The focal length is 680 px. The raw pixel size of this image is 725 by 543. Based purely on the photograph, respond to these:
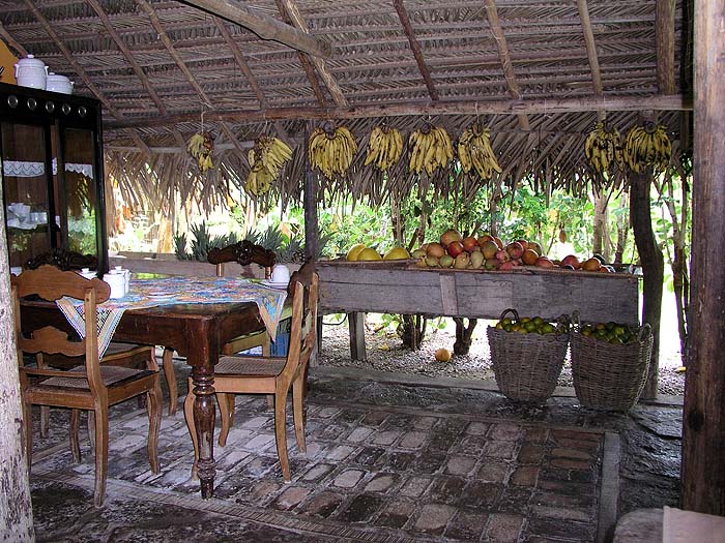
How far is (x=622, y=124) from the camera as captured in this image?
16.6 ft

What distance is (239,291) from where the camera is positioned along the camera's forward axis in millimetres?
3910

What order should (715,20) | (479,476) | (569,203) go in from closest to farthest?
1. (715,20)
2. (479,476)
3. (569,203)

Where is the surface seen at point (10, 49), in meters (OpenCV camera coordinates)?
(-3.04, -1.92, 5.84)

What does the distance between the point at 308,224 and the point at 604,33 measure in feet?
8.85

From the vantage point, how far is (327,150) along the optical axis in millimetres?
5332

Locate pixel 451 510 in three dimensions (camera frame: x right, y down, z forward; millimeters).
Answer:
(407, 1101, 3107)

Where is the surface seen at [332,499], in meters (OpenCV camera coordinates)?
(-0.14, 1.09, 3.23)

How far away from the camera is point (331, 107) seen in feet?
17.7

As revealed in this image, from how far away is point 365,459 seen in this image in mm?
3705

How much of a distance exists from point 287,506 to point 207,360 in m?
0.78

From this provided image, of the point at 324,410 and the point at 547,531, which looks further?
the point at 324,410

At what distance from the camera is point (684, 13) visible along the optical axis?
4082 millimetres

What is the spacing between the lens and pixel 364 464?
3.63 m

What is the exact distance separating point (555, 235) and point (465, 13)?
402 cm

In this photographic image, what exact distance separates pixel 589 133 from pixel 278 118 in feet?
8.05

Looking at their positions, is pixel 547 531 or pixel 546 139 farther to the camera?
pixel 546 139

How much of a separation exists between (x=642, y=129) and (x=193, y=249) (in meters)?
3.91

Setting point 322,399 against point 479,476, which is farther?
point 322,399

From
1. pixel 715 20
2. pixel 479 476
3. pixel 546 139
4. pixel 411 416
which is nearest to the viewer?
pixel 715 20

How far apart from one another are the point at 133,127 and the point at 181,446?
351 centimetres

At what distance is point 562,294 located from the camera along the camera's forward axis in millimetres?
4672

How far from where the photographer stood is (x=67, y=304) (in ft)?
10.8
